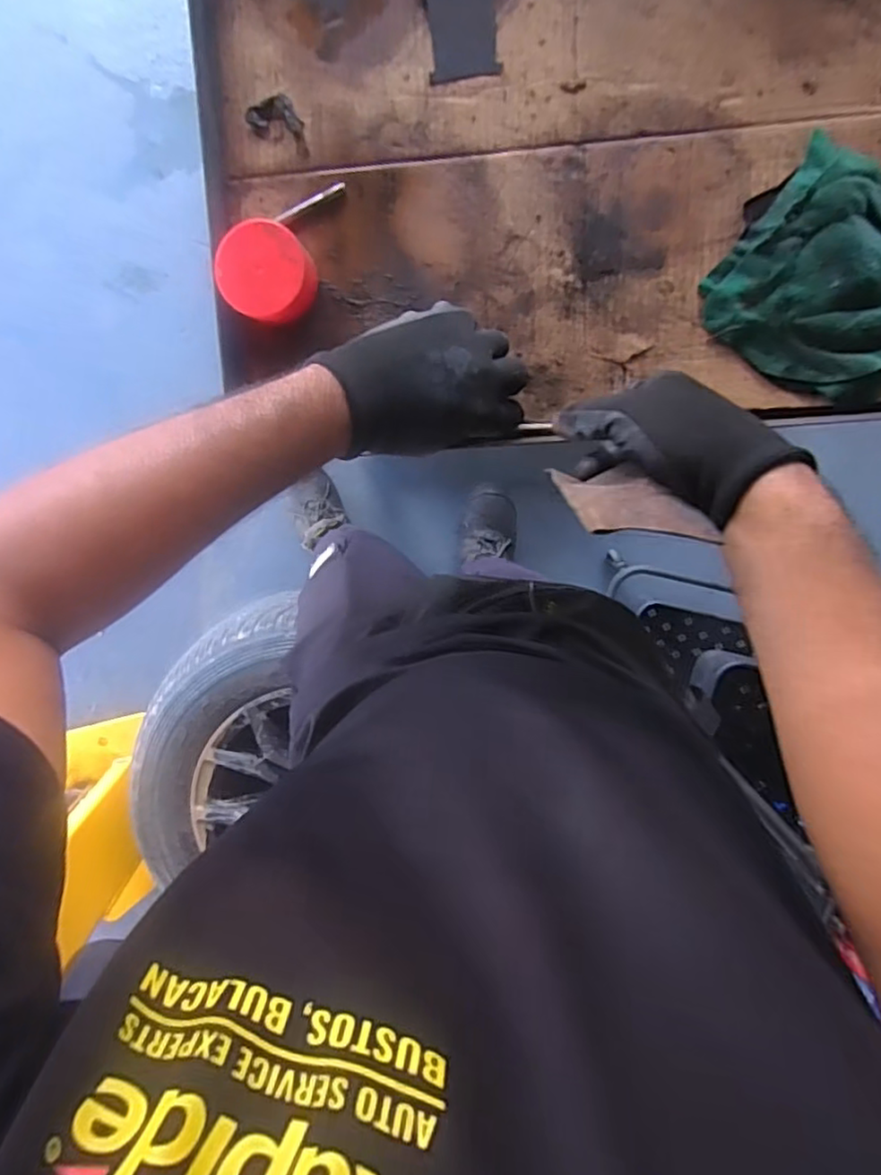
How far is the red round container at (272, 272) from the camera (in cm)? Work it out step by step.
Edges: (265, 218), (265, 325)
Real span ≈ 7.7 cm
Span in the image = 325 − 218 = 107 px
Focal length ≈ 640 px
Depth = focal length × real span ÷ span in the image = 640 × 7.7 ÷ 107 = 46.1 cm
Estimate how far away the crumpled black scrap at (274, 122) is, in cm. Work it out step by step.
Edges: (246, 124), (305, 124)
Real span ≈ 4.3 cm
Span in the image = 305 − 246 = 59 px
Depth = focal length × real span ÷ span in the image = 640 × 4.3 ÷ 59 = 46.6 cm
